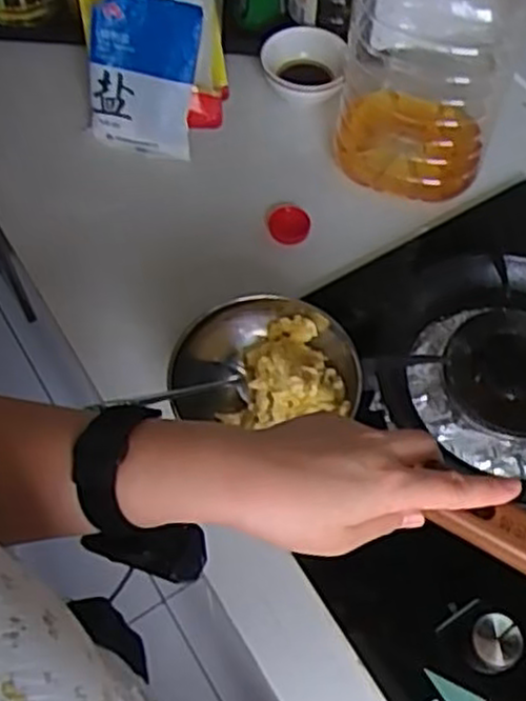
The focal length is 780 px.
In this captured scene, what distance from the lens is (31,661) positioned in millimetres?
263

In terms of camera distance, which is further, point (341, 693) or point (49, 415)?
point (341, 693)

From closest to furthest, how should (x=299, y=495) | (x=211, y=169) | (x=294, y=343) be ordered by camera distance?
1. (x=299, y=495)
2. (x=294, y=343)
3. (x=211, y=169)

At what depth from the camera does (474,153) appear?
0.746 meters

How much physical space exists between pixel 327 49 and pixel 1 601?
0.757m

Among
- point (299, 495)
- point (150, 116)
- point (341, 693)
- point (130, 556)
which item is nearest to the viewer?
point (299, 495)

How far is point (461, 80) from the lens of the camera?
0.660 meters

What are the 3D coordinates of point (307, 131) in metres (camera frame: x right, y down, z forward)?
(0.054, -0.264, 0.925)

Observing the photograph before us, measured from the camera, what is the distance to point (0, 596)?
0.272 m

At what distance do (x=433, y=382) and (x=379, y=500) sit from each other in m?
0.298

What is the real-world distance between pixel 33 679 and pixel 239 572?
1.249 ft

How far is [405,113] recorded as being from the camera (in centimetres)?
80.5

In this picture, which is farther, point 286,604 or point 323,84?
point 323,84

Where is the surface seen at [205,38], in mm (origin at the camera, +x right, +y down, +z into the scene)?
(-59, -325, 801)

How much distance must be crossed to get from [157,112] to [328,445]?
1.735ft

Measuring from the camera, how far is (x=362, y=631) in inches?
28.92

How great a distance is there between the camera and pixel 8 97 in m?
1.047

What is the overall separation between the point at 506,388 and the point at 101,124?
0.507m

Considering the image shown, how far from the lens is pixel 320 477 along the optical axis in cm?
40.5

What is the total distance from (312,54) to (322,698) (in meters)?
0.668

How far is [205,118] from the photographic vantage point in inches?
34.75

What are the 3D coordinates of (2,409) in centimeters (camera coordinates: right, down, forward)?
(-14.3, 3.2, 43.5)
